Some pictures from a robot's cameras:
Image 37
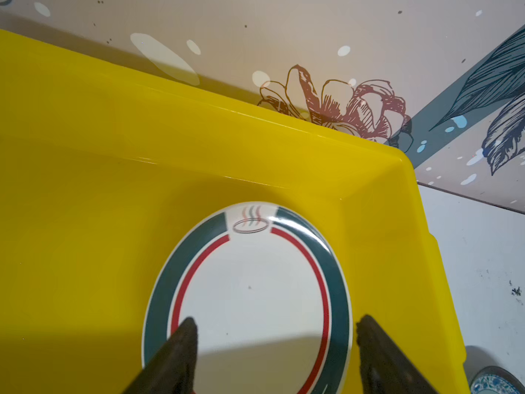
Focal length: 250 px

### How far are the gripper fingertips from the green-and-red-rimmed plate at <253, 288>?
12.7 cm

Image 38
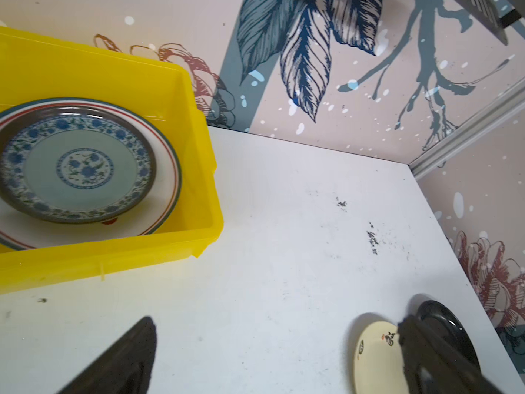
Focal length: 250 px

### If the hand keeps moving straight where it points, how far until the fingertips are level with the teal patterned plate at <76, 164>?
21.4 cm

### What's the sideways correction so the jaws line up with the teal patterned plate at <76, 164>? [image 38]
left 23.2 cm

